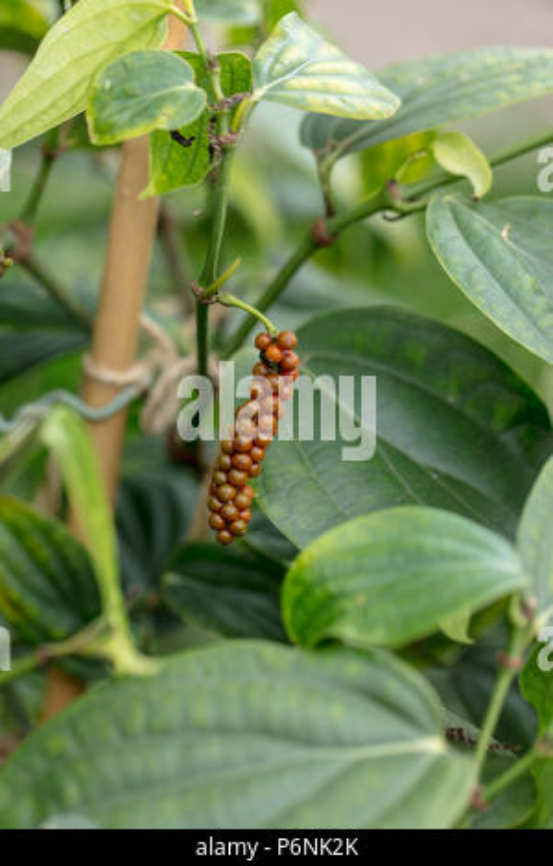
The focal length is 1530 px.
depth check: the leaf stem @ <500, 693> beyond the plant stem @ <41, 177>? no
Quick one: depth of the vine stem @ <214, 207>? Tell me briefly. The vine stem @ <214, 207> sits 41 cm from the camera.
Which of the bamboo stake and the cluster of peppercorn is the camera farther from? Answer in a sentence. As for the bamboo stake and the cluster of peppercorn, the farther away is the bamboo stake.
